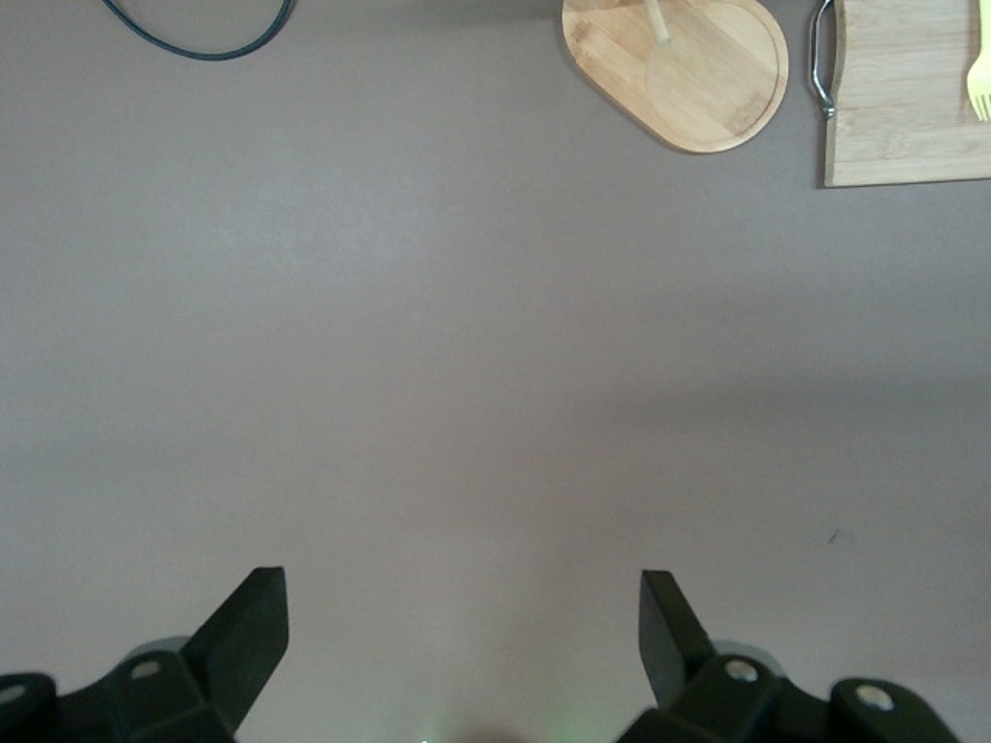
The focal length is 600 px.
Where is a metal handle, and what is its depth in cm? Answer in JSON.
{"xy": [827, 104], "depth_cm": 54.1}
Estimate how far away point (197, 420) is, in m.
0.64
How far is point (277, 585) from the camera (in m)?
0.15
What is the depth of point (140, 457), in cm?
64.7
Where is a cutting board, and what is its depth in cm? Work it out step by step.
Location: (706, 89)
Endpoints: (587, 76), (787, 76)
Apparent span = 787 - 587 = 200 px
Actual span ~ 18.1 cm
Distance from the camera = focal length * actual span / apparent span = 600 * 18.1 / 200 = 54.3 cm
